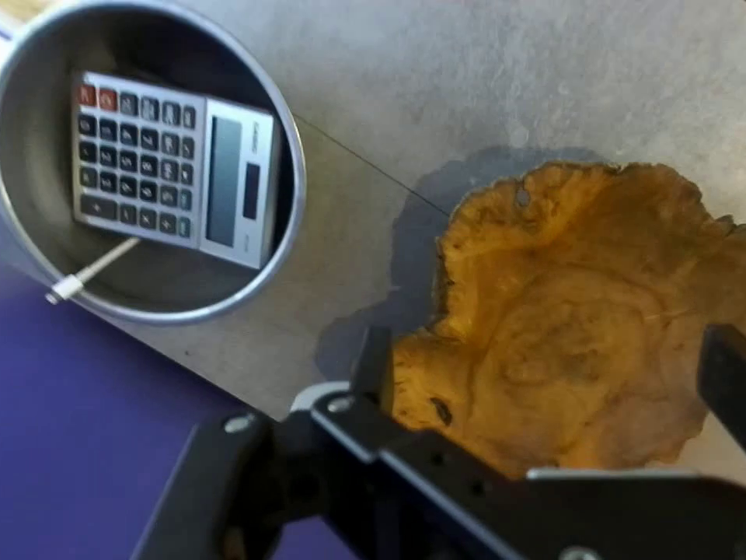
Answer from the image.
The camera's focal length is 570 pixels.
[request] I'm curious how wide the plastic-looking calculator located at (175, 148) is. Give it in mm. Return JSON.
[reply] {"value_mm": 99}
